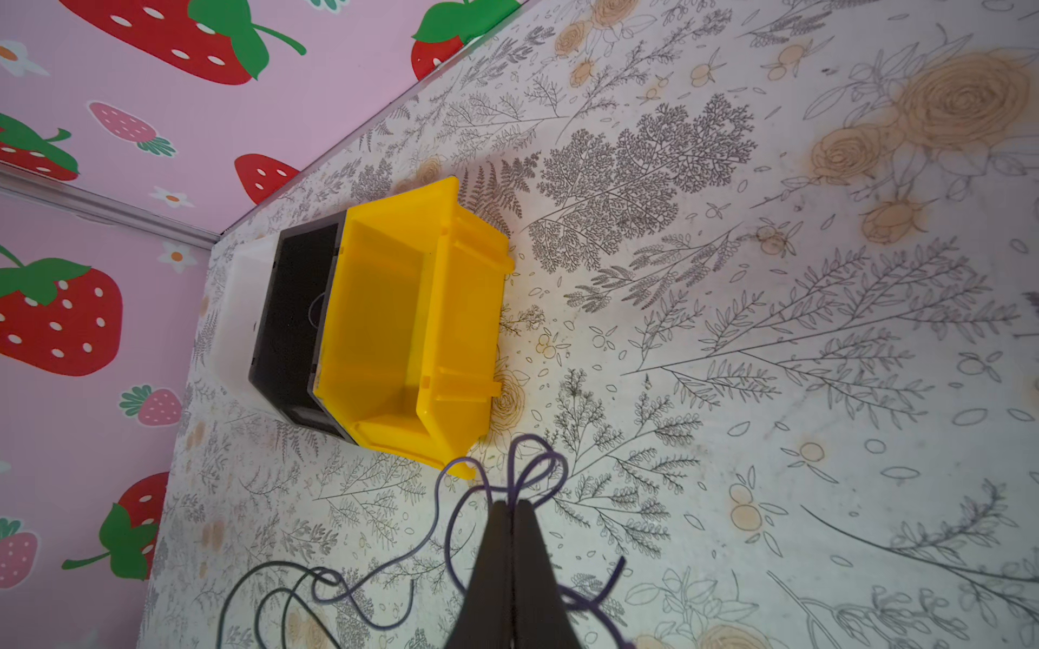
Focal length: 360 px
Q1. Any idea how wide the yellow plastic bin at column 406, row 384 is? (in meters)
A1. 0.135m.

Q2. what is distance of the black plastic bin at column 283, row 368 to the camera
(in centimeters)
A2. 36.1cm.

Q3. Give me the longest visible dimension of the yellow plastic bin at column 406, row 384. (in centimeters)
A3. 19.2cm.

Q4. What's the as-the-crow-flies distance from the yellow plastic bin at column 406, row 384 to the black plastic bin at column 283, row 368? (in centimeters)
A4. 13.5cm.

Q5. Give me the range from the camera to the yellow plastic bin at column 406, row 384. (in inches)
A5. 13.1in.

